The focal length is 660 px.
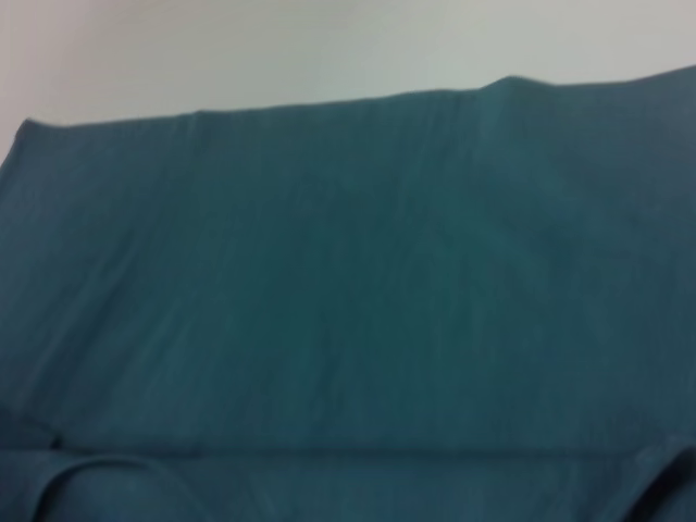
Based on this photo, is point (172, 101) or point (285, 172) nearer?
point (285, 172)

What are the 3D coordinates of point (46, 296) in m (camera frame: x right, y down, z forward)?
(-0.204, 0.021, 0.440)

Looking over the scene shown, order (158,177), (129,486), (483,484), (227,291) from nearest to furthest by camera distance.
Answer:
1. (483,484)
2. (129,486)
3. (227,291)
4. (158,177)

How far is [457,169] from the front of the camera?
0.394m

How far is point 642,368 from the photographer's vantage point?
0.286 metres

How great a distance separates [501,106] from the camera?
0.416 meters

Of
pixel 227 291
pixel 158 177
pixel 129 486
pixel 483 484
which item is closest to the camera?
pixel 483 484

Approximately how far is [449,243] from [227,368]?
0.139 m

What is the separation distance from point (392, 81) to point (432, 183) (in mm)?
113

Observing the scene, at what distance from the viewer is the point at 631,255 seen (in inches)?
12.67

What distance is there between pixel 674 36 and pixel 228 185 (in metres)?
0.298

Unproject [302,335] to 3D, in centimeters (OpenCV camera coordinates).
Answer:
(-2.8, 3.8, 35.5)

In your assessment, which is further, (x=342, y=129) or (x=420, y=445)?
(x=342, y=129)

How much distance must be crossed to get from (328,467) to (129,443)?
0.115m

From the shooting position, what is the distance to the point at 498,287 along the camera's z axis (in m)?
0.334

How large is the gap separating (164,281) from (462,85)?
0.763 ft

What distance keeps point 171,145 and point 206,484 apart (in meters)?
0.278

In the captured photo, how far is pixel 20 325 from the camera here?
0.431 metres

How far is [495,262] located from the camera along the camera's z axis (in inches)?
13.54

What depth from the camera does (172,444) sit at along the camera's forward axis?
339mm

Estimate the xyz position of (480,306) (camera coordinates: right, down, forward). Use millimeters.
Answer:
(63, 21, 330)

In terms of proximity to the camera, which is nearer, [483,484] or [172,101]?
[483,484]

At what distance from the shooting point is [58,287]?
1.444 feet
